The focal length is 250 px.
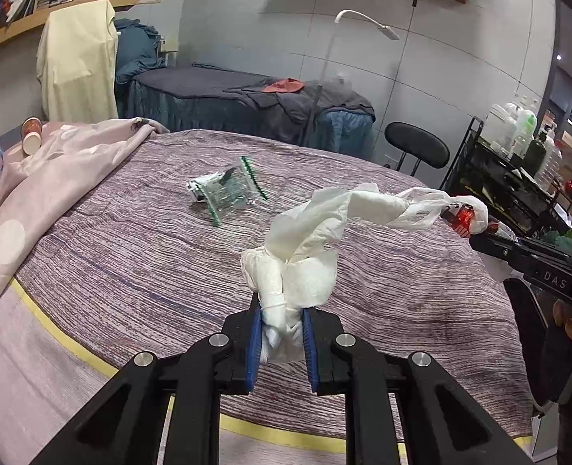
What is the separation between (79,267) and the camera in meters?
0.21

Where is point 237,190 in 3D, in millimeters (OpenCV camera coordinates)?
(-59, -51, 295)

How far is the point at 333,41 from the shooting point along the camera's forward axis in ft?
3.50

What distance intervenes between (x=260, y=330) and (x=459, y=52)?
1.35 meters

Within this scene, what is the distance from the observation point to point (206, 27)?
5.309 feet

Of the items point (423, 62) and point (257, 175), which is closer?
point (257, 175)

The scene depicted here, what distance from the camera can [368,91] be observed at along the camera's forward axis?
1126 millimetres

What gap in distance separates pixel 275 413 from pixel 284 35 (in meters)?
1.80

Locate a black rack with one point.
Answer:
(505, 170)

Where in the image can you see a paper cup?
(32, 140)

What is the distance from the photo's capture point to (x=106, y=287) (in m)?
0.20

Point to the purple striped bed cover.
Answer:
(141, 267)

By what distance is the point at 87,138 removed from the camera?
39.1 centimetres

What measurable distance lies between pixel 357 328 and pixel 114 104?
4.886ft

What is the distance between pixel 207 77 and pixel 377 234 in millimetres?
1346

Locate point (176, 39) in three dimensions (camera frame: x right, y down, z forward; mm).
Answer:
(-1181, -2085, 1882)

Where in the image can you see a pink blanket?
(20, 203)

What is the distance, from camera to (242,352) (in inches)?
2.95

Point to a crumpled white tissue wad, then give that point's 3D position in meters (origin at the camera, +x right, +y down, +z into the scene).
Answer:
(303, 259), at (0.009, 0.013, 0.121)

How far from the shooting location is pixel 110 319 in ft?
0.57

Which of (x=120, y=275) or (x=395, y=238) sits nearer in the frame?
(x=120, y=275)

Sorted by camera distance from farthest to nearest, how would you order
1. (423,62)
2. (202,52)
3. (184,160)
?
(202,52)
(423,62)
(184,160)
